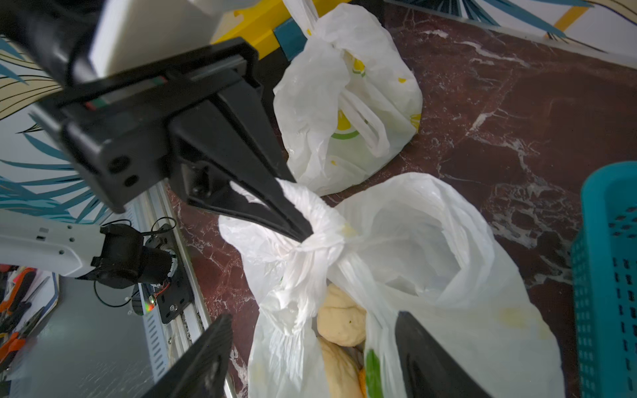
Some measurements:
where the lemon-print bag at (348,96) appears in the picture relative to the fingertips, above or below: Above.
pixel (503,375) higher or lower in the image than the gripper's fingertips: Lower.
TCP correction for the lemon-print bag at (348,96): 4.3 centimetres to the right and 6.7 centimetres up.
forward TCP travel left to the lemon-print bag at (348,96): 25.1 centimetres.
